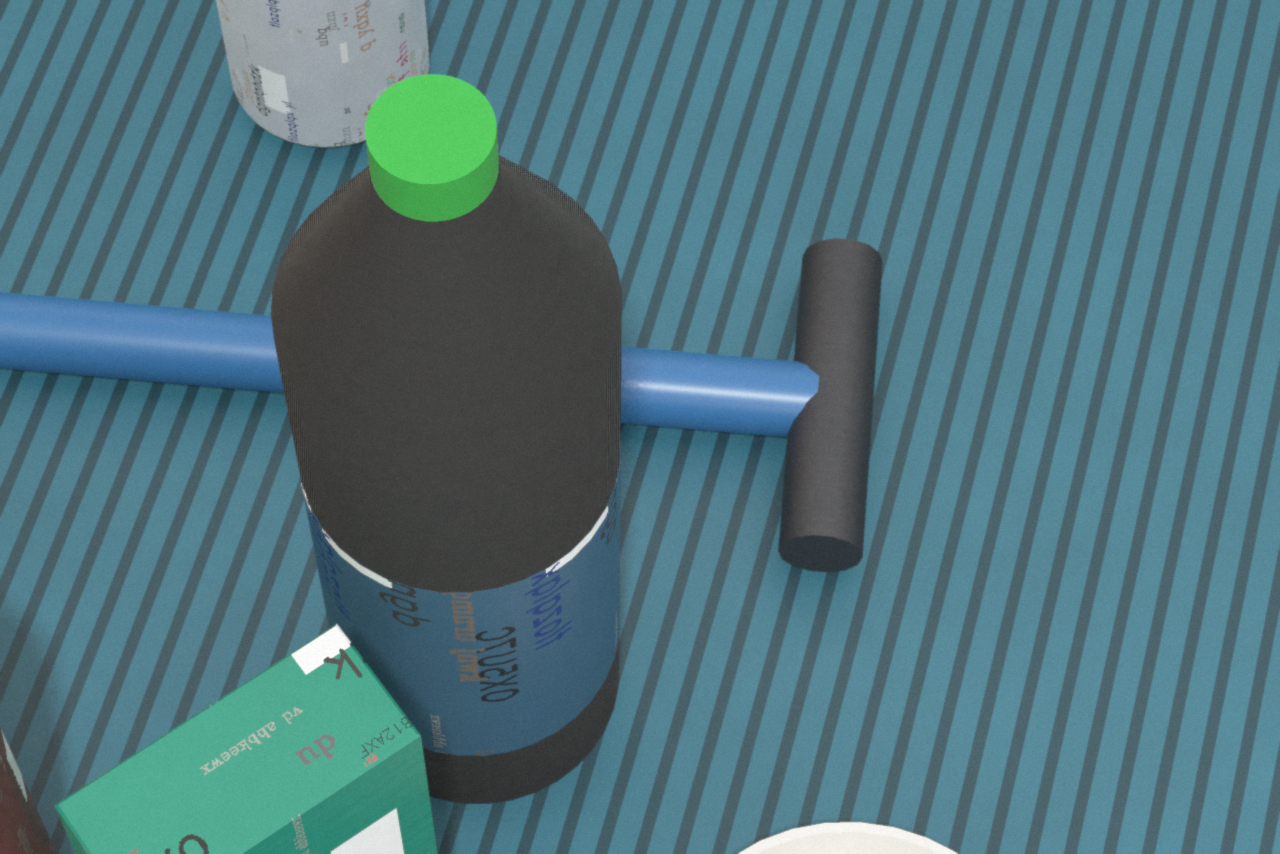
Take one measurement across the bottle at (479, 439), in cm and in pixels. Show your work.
Real span: about 8.5 cm
Opposite edges: (293, 439), (620, 439)
Span in pixels = 620 - 293 = 327 px
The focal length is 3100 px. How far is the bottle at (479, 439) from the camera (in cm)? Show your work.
Distance from the camera = focal length * real span / span in pixels = 3100 * 8.5 / 327 = 80.6 cm
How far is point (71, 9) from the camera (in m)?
1.101
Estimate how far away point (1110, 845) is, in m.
0.957
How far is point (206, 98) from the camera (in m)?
1.084
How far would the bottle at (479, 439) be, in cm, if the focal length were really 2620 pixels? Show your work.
Distance from the camera = focal length * real span / span in pixels = 2620 * 8.5 / 327 = 68.1 cm
